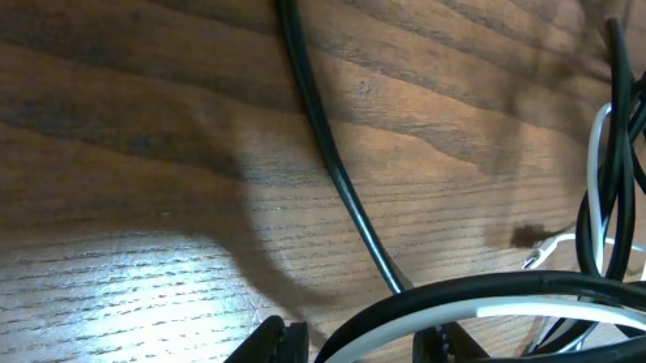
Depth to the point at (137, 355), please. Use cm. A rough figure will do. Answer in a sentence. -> The depth of the point at (137, 355) is 11 centimetres.
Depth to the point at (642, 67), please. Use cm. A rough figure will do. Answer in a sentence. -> The depth of the point at (642, 67) is 18 centimetres.
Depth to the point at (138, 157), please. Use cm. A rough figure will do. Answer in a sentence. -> The depth of the point at (138, 157) is 10 centimetres.
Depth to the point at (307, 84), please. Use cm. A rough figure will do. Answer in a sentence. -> The depth of the point at (307, 84) is 11 centimetres.
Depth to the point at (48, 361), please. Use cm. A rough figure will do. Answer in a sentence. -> The depth of the point at (48, 361) is 10 centimetres.
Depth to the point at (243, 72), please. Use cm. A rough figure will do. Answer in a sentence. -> The depth of the point at (243, 72) is 10 centimetres.
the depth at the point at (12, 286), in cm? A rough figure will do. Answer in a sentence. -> In this image, the depth of the point at (12, 286) is roughly 9 centimetres.
